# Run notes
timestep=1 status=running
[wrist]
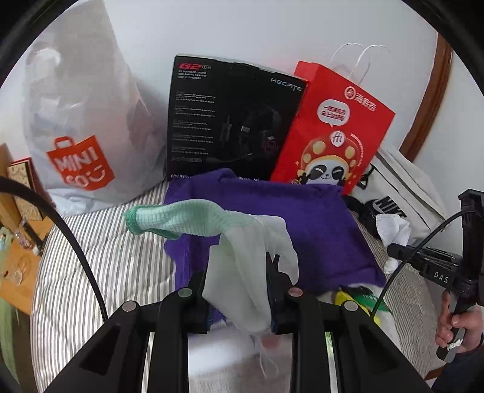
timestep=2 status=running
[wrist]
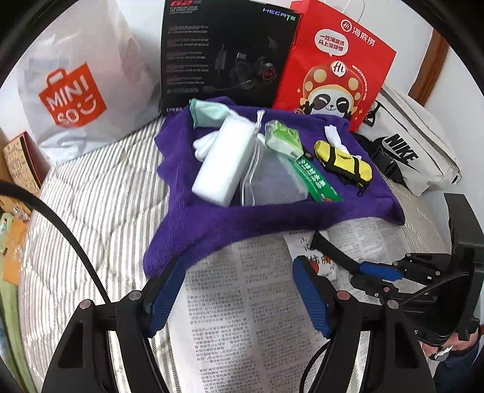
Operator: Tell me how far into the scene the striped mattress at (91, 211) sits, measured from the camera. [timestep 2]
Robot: The striped mattress at (91, 211) sits about 18 cm away.
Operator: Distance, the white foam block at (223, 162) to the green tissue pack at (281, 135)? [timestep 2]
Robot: I get 12 cm.
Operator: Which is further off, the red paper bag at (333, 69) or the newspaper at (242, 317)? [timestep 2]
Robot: It would be the red paper bag.
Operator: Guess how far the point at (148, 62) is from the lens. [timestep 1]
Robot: Looks like 22 cm.
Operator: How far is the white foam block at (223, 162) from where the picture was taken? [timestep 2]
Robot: Estimated at 15 cm.
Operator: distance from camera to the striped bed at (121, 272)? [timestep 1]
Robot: Around 21 cm.
